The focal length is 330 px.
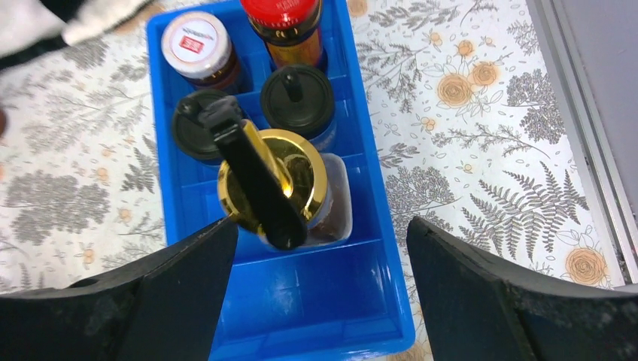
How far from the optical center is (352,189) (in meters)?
0.358

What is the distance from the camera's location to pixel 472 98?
378 millimetres

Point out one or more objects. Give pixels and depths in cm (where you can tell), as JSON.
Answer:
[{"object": "blue tray", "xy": [361, 301], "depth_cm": 34.5}, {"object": "gold-spouted bottle", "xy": [308, 180]}]

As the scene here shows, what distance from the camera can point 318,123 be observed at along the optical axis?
265 millimetres

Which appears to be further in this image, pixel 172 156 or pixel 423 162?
pixel 423 162

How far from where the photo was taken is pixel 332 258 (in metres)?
0.351

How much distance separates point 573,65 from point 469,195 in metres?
0.209

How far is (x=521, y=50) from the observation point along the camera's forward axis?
384 mm

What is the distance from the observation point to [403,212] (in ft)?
1.190

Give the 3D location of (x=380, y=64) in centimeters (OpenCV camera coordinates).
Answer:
(7.0, -14.4, 39.0)

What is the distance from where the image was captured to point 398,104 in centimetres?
38.2

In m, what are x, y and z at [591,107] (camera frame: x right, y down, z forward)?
(0.320, -0.092, 0.382)

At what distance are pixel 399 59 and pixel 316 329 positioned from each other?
32.1 cm

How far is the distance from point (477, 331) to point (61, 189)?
468 mm

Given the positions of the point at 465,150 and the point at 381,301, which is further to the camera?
the point at 465,150

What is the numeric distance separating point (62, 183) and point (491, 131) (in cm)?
51.1

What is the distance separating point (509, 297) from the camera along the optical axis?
0.068 metres

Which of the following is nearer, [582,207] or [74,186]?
[582,207]
